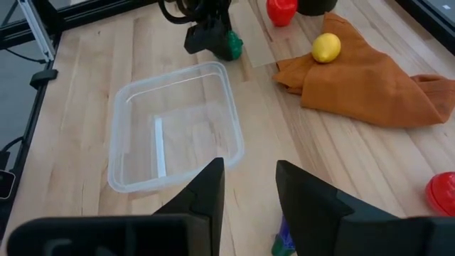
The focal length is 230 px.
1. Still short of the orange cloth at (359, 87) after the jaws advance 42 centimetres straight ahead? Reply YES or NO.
NO
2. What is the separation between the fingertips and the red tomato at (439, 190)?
25.0 centimetres
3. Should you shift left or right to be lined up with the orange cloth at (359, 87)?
right
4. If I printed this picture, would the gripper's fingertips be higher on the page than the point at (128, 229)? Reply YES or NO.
YES
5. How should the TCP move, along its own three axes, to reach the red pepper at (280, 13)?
8.7 centimetres to the right, 10.9 centimetres up and 37.3 centimetres forward
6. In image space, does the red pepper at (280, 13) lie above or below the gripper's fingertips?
above
